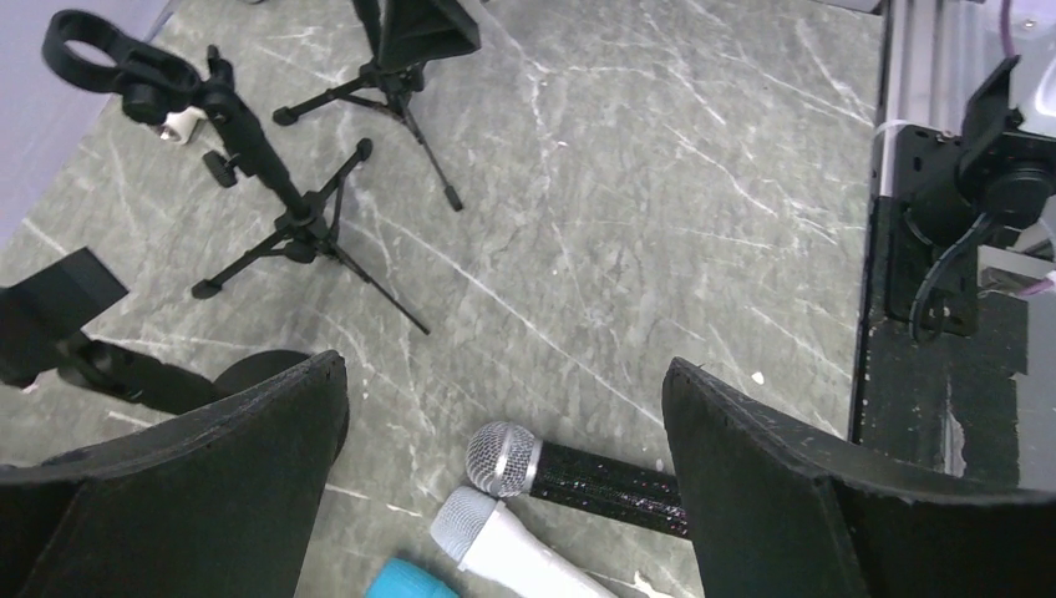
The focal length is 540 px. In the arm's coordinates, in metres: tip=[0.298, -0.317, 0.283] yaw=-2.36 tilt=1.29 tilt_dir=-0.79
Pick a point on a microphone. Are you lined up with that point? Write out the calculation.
Microphone: pixel (518, 464)
Spot straight below the gripper: (518, 462)
Error right in the image: about 0.000 m
Error up in the image: about -0.001 m
Image right, in the arm's axes = (cos(yaw), sin(yaw)) = (cos(-2.36), sin(-2.36)) = (-0.710, -0.704)
Image up, in the arm's axes = (-sin(yaw), cos(yaw)) = (0.704, -0.710)
Move = error right * image right + error up * image up = 0.000 * (-0.710, -0.704) + (-0.001) * (0.704, -0.710) = (-0.001, 0.001) m
Target = tip + move = (0.298, -0.317) + (-0.001, 0.001) = (0.297, -0.316) m
Length of the move = sqrt((-0.001)^2 + 0.001^2) = 0.001 m
Lined up (within 0.02 m)? 0.001 < 0.02, so yes
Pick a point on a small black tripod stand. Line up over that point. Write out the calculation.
Small black tripod stand: pixel (160, 84)
Spot straight below the gripper: (518, 462)
Error right in the image: about -0.165 m
Error up in the image: about 0.145 m
Image right, in the arm's axes = (cos(yaw), sin(yaw)) = (cos(-2.36), sin(-2.36)) = (-0.710, -0.704)
Image up, in the arm's axes = (-sin(yaw), cos(yaw)) = (0.704, -0.710)
Move = error right * image right + error up * image up = -0.165 * (-0.710, -0.704) + 0.145 * (0.704, -0.710) = (0.219, 0.013) m
Target = tip + move = (0.298, -0.317) + (0.219, 0.013) = (0.517, -0.304) m
Length of the move = sqrt(0.219^2 + 0.013^2) = 0.219 m
Lined up before moving (within 0.02 m)? 0.219 >= 0.02, so no
